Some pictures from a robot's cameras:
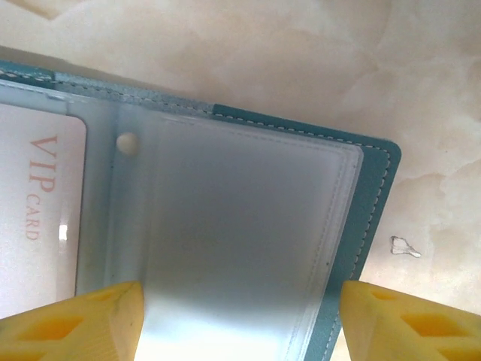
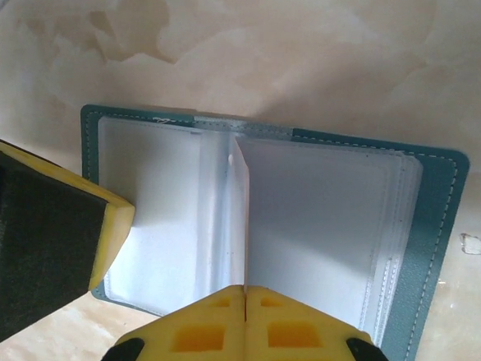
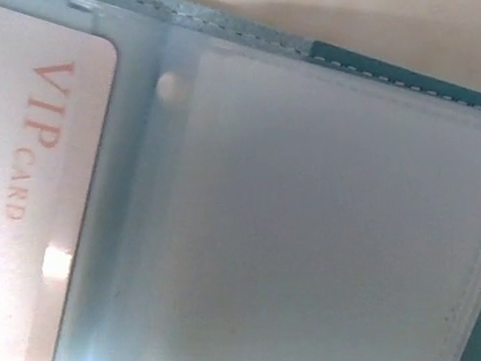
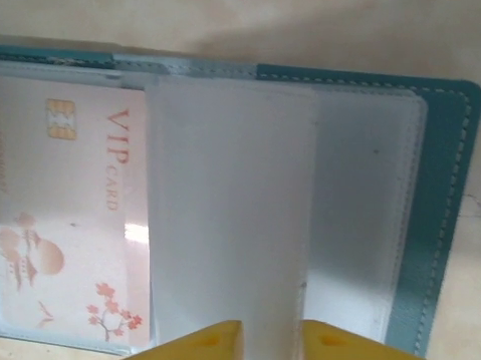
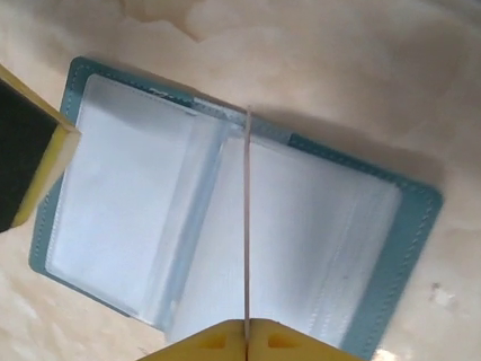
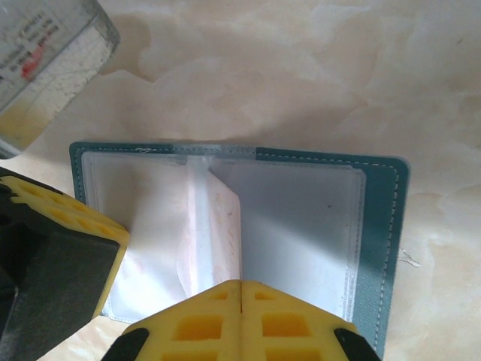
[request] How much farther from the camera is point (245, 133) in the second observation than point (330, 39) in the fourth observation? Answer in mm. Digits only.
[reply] 23
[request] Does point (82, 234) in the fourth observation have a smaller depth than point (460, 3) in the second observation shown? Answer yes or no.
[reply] No
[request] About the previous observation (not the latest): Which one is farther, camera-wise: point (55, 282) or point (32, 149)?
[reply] point (55, 282)
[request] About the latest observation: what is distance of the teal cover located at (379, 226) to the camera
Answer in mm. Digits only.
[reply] 131
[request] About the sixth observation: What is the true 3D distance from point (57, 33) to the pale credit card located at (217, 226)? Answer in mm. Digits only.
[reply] 100
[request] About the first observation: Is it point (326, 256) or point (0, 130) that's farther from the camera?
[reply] point (326, 256)
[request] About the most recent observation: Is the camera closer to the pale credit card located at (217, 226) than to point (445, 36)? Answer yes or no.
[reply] No
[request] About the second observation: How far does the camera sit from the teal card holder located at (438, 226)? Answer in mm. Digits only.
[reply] 117
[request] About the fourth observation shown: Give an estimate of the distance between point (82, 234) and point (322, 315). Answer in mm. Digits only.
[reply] 84
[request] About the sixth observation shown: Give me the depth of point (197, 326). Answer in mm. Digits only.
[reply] 71
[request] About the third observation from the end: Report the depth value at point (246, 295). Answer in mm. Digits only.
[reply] 114
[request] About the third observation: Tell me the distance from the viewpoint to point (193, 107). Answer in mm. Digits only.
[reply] 97
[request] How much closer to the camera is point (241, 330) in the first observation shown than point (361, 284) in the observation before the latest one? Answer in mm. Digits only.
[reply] 65
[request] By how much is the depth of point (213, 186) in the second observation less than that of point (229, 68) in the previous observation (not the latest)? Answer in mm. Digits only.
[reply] 38
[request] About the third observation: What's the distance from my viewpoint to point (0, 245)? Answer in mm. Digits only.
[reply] 103
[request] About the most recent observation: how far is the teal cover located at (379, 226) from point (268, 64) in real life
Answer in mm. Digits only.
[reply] 86
